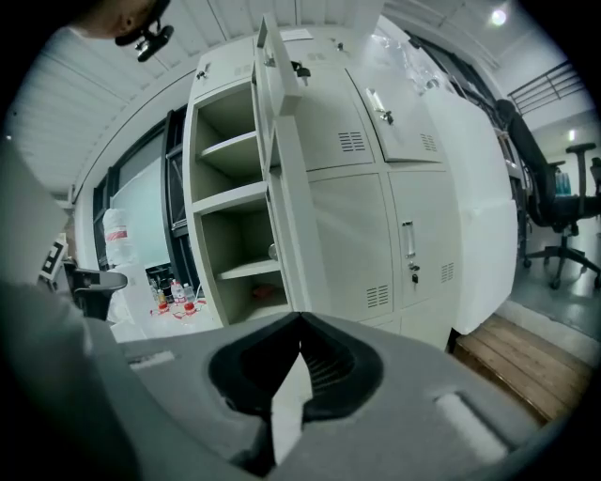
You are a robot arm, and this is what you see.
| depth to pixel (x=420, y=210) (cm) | 34.8 |
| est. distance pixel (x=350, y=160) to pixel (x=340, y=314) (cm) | 43.7 |
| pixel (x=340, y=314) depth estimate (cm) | 38.0 |
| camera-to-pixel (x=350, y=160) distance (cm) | 34.5 |
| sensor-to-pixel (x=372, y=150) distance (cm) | 33.9 |
